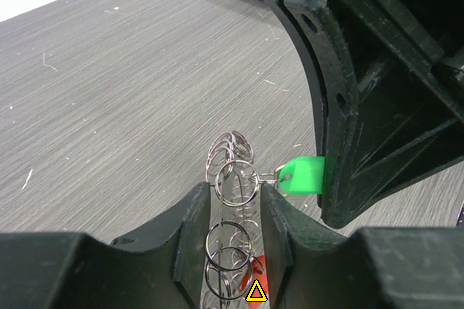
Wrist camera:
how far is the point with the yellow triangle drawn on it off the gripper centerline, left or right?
right: 0.6 in
